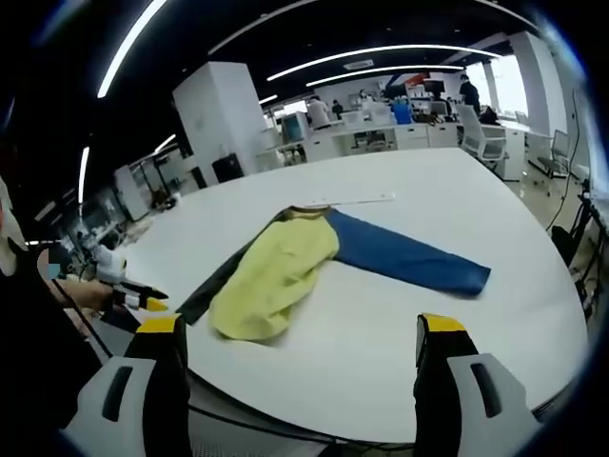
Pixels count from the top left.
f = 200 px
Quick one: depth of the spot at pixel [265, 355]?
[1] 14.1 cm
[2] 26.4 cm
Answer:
[2]
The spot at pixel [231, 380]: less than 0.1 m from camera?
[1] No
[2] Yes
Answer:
[1]
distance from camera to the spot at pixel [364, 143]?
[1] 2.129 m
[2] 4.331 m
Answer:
[2]
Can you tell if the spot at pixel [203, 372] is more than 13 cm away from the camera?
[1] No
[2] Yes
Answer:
[2]
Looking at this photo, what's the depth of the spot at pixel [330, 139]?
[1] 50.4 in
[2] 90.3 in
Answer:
[2]
